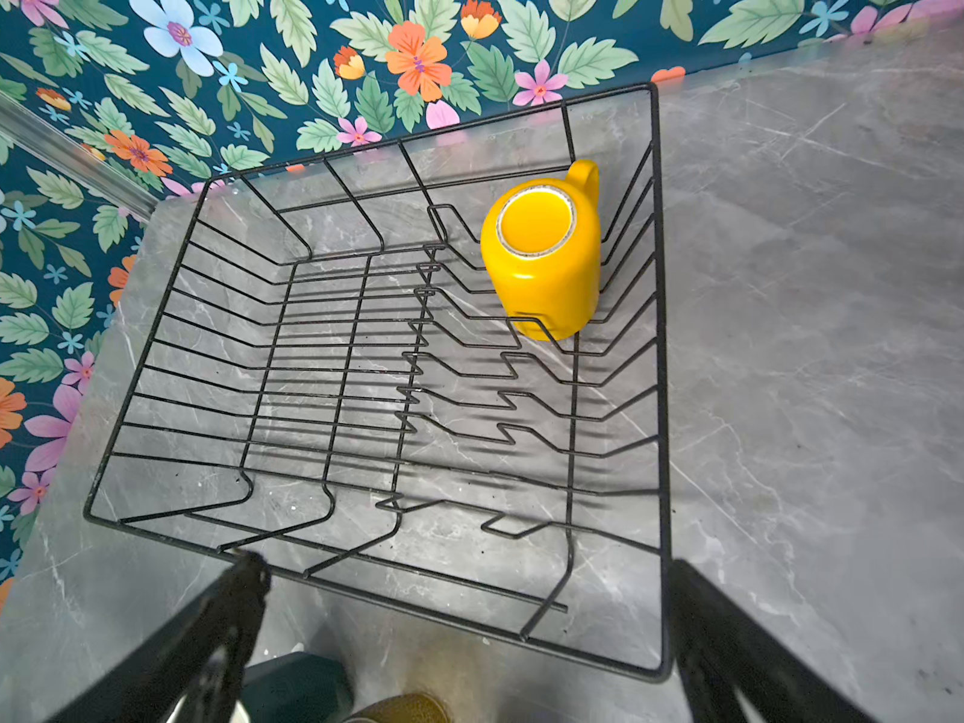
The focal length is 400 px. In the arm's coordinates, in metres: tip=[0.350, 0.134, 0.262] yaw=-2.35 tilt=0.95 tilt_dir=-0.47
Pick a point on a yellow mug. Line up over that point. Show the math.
Yellow mug: at (540, 275)
Spot straight below the gripper: (581, 551)
Offset right in the image ≈ 0.007 m (measured parallel to the ground, though from here the point appears left of the landing spot)
Offset up in the image ≈ 0.151 m
Image right, in the arm's axes = (cos(yaw), sin(yaw)) = (cos(-2.35), sin(-2.35)) = (-0.703, -0.711)
Image up, in the arm's axes = (-sin(yaw), cos(yaw)) = (0.711, -0.703)
Move = offset right · image right + offset up · image up = 0.007 · (-0.703, -0.711) + 0.151 · (0.711, -0.703) = (0.102, -0.111) m
New position = tip + move = (0.350, 0.134) + (0.102, -0.111) = (0.452, 0.023) m
Distance to move = √(0.102² + (-0.111)²) = 0.151 m
Lined up before moving (within 0.02 m)? 0.151 ≥ 0.02, so no
